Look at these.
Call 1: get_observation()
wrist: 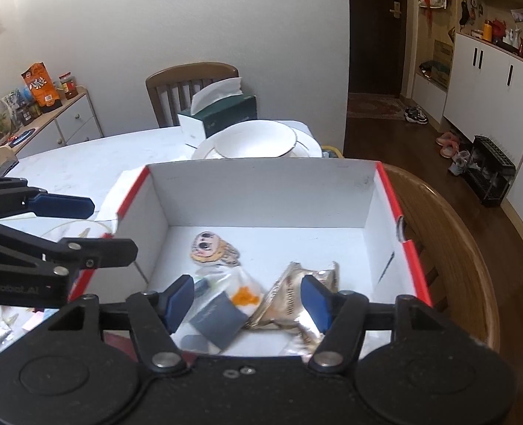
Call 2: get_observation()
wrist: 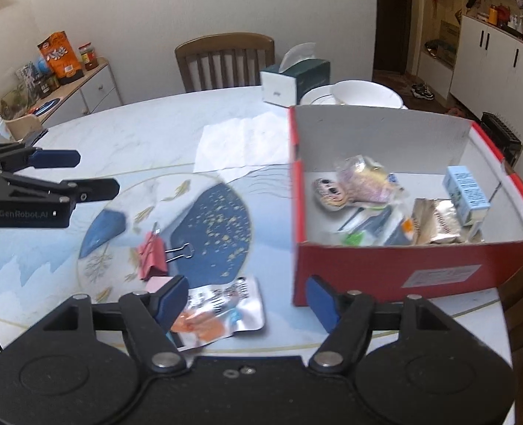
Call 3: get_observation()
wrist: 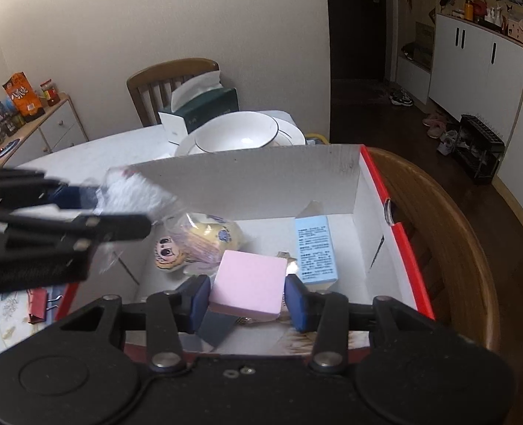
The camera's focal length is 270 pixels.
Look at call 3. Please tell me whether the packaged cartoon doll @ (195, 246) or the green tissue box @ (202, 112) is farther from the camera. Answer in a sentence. It would be the green tissue box.
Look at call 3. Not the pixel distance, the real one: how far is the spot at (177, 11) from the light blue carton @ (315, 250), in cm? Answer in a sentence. It's about 116.0 cm.
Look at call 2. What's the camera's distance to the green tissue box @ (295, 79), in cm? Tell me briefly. 47.3 cm from the camera.
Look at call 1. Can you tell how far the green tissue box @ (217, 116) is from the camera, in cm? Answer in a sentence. I'd estimate 49.6 cm.
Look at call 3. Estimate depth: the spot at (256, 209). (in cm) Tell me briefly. Estimated at 35.3 cm.
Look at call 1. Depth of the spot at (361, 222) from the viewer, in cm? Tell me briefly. Looks like 34.7 cm.
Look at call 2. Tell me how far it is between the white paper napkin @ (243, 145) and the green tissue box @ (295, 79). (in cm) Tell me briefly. About 17.2 cm apart.
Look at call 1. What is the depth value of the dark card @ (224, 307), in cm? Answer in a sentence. I'd say 24.6 cm.
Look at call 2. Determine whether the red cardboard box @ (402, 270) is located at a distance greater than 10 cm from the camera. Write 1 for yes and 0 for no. 1
